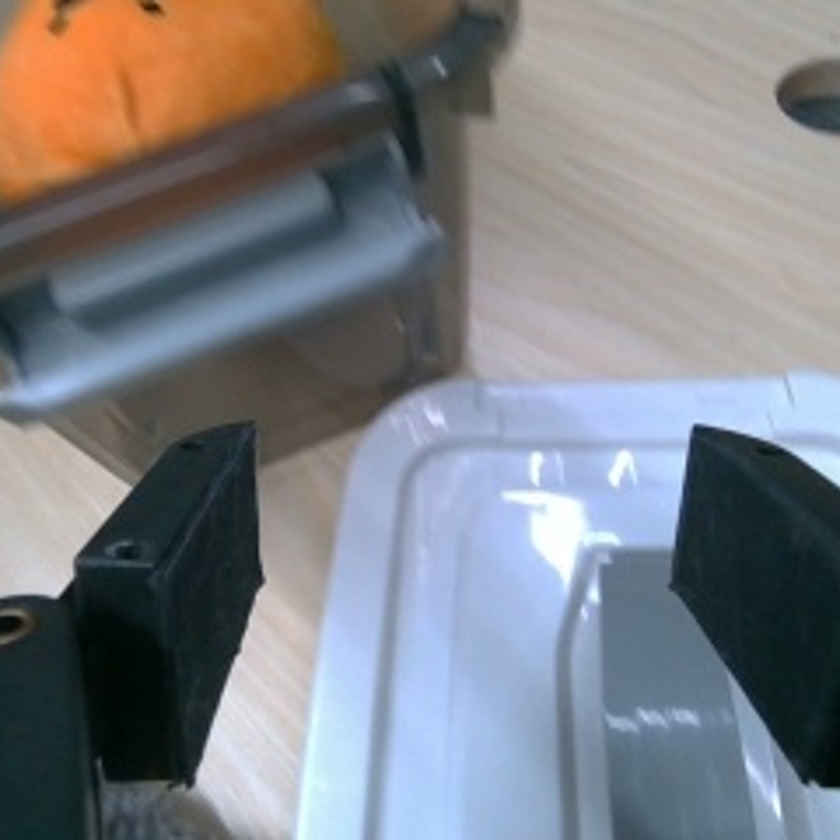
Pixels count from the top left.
What's the physical length of the grey handle in cm? Digits only.
8.8
What's the camera's distance to the grey handle in cm? Digits only.
15.3
Tell me the distance from the camera to the orange plush toy. (Unit: cm) Digits only.
20.1
